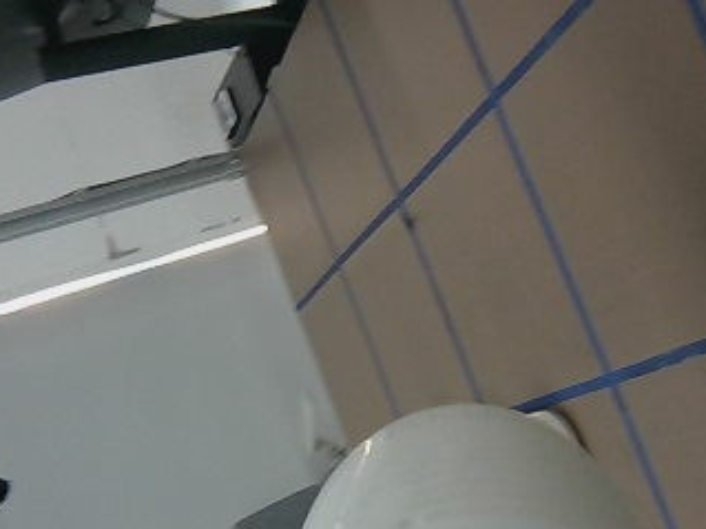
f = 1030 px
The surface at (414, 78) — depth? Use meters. about 0.934 m
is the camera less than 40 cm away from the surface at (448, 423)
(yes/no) yes
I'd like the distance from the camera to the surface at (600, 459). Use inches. about 32.8 in
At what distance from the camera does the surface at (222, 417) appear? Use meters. about 2.638 m
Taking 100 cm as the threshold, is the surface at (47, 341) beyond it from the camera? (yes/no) yes
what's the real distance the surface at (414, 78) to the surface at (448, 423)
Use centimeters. about 77.8 cm
